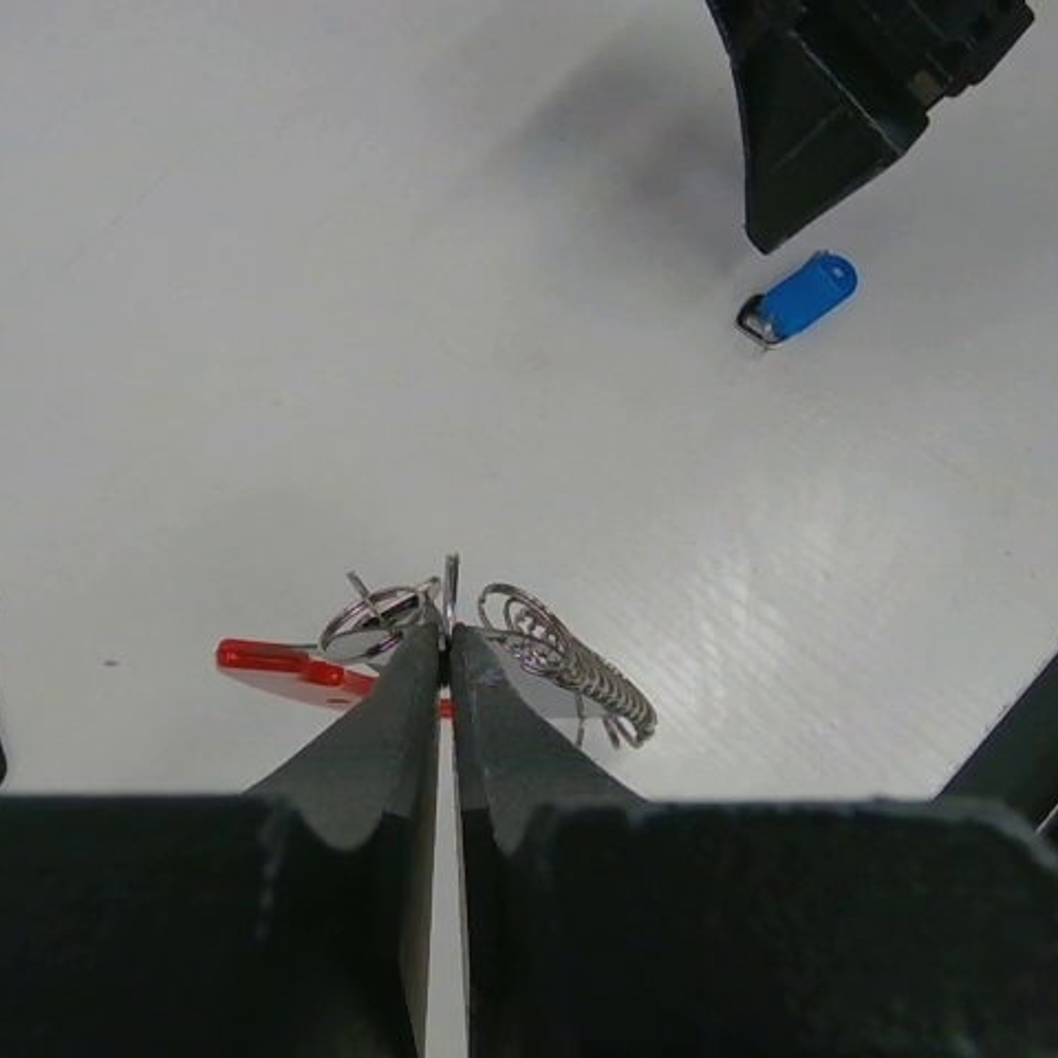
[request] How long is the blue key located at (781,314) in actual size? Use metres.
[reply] 0.050 metres
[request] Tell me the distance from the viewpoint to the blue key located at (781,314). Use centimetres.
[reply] 35.9 centimetres
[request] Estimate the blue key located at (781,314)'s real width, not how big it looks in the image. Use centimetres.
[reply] 2.2 centimetres
